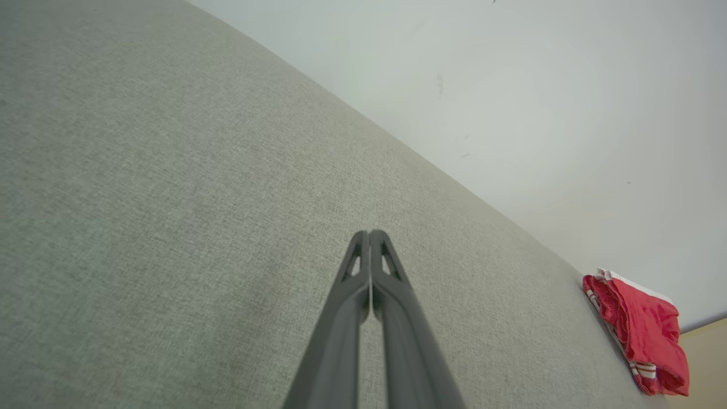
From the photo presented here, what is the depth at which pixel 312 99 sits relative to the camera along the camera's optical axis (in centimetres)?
34.3

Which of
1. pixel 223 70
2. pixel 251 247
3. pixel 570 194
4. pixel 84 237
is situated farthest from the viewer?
pixel 570 194

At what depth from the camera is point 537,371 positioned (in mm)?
253

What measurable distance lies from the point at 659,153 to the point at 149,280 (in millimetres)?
973

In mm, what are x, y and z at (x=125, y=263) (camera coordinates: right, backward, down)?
(-115, -130, 22)

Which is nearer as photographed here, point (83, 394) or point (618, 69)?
point (83, 394)

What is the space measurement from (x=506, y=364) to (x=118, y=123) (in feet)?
1.127

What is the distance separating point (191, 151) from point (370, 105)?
0.502 metres

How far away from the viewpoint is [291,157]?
0.239 m

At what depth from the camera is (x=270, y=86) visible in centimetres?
30.2

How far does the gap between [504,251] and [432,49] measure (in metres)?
0.424

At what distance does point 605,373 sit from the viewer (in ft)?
1.092

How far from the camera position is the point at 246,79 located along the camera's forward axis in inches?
11.15

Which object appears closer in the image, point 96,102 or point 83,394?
point 83,394

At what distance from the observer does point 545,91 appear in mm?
577

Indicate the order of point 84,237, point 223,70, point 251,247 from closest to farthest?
point 84,237 → point 251,247 → point 223,70

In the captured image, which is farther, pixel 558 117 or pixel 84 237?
pixel 558 117

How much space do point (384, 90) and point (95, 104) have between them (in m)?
0.525

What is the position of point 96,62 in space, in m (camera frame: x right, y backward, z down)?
(-0.198, -0.193, -0.115)

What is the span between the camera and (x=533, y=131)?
2.066 feet

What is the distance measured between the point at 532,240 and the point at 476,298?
0.324 m

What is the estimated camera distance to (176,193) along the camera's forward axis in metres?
0.164

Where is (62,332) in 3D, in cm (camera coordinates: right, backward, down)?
(-12.2, -10.5, 4.7)
